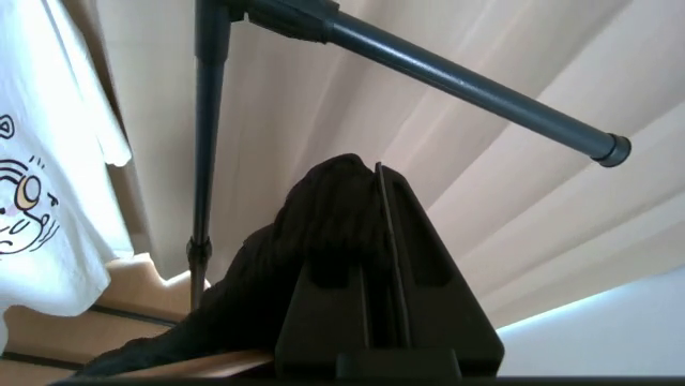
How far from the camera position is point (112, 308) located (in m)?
1.020

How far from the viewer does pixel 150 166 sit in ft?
2.376

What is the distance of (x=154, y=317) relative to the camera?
105.0cm

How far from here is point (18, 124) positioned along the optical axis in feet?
1.568

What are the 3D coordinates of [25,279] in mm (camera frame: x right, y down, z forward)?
(-558, 153, 609)

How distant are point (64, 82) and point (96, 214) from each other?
32.0 centimetres

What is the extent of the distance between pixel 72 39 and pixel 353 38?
47.8 centimetres

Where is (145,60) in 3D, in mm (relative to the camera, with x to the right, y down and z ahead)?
(-298, -204, 528)

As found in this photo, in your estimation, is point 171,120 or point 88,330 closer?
point 171,120

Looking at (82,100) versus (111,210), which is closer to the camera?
(82,100)

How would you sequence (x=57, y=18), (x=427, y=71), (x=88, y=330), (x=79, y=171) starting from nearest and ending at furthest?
(x=427, y=71) → (x=57, y=18) → (x=79, y=171) → (x=88, y=330)

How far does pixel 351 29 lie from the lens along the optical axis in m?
0.199

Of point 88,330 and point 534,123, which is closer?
point 534,123

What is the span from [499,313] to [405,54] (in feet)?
3.952

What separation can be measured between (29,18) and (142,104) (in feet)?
0.610

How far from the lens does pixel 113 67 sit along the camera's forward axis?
20.84 inches

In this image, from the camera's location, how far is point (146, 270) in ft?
3.649

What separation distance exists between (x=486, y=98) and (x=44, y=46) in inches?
21.88

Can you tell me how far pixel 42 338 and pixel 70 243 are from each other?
1.597ft

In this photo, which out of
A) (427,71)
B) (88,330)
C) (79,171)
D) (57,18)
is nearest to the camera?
(427,71)

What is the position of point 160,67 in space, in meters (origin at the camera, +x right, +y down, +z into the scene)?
(-0.280, -0.198, 0.539)

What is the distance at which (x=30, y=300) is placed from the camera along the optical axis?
0.651m

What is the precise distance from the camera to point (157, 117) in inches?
24.49
